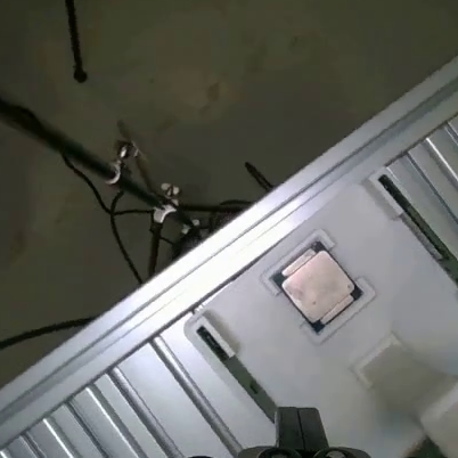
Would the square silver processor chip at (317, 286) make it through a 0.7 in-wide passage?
No
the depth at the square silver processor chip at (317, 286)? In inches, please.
12.7 in
